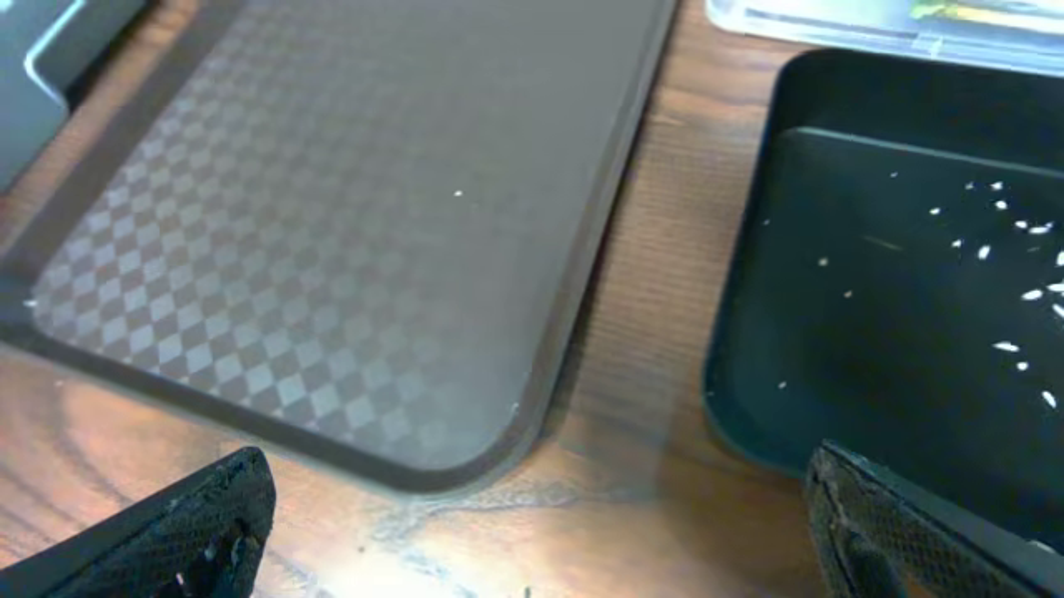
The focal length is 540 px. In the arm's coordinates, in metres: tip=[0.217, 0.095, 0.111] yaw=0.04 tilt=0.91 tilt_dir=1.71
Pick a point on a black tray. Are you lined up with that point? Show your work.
Black tray: pixel (888, 349)
Where the gripper would land if lowered vertically: (570, 538)
Error right in the image ≈ 0.130 m
Error up in the image ≈ 0.069 m
Image right, in the arm's axes = (cos(yaw), sin(yaw)) = (cos(0.04), sin(0.04)) = (0.999, 0.040)
Image up, in the arm's axes = (-sin(yaw), cos(yaw)) = (-0.040, 0.999)
Move = error right × image right + error up × image up = 0.130 × (0.999, 0.040) + 0.069 × (-0.040, 0.999) = (0.127, 0.074) m
Goal = tip + move = (0.217, 0.095) + (0.127, 0.074) = (0.344, 0.169) m
Length of the move = √(0.127² + 0.074²) = 0.147 m
Lined up (within 0.02 m)? 0.147 ≥ 0.02, so no
